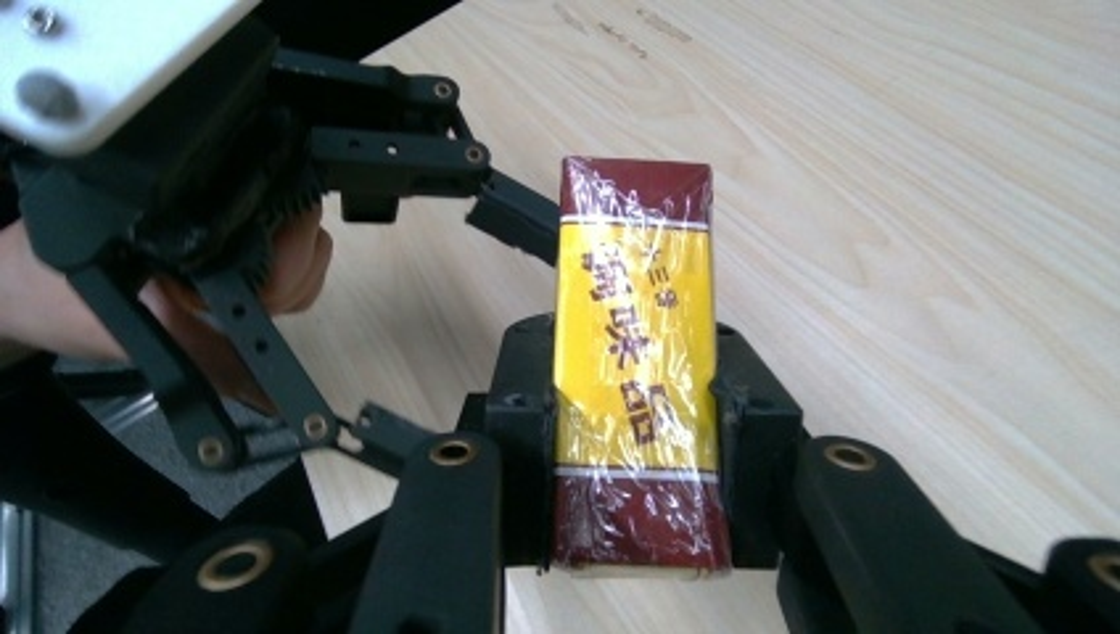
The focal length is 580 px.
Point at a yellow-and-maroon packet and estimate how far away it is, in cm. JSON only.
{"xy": [635, 505], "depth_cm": 7.8}
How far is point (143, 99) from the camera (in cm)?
10.8
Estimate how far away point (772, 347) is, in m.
0.228
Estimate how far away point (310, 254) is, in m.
0.179
